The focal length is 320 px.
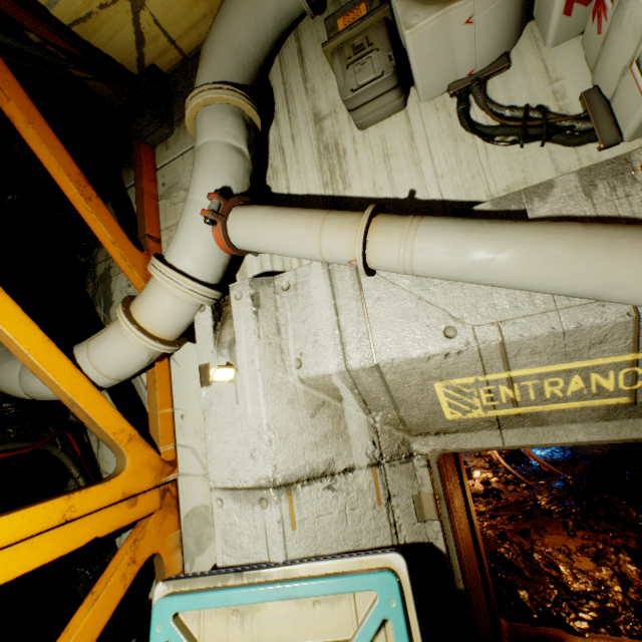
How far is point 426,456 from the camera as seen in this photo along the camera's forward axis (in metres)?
2.48

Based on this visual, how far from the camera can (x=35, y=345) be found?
246 centimetres

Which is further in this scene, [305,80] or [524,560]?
[524,560]

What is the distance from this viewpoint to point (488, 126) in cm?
224

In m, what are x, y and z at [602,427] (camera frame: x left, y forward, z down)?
(-1.78, 2.04, 0.68)

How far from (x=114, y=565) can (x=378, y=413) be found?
2.52m

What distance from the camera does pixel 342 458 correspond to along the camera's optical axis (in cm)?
241

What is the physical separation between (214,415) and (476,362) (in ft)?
6.52

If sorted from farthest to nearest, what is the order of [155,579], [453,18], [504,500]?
[504,500] → [155,579] → [453,18]

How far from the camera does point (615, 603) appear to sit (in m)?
3.69

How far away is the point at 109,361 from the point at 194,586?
70.1 inches

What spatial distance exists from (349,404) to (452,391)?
0.76 metres

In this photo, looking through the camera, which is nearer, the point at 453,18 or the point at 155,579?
the point at 453,18

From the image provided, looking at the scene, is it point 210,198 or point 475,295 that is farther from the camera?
point 210,198

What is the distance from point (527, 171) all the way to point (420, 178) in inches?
27.4

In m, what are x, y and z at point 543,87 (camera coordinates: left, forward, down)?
(-1.49, 2.16, -1.57)

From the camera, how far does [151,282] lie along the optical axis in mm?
2611

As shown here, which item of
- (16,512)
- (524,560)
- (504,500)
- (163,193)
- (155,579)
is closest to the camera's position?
(16,512)

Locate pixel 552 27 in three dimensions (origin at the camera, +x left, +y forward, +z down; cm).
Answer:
(-146, 203, -186)

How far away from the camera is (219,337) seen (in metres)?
2.71

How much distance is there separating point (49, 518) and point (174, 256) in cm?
209

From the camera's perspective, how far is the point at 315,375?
2.38m

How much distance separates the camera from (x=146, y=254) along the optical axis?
3541mm
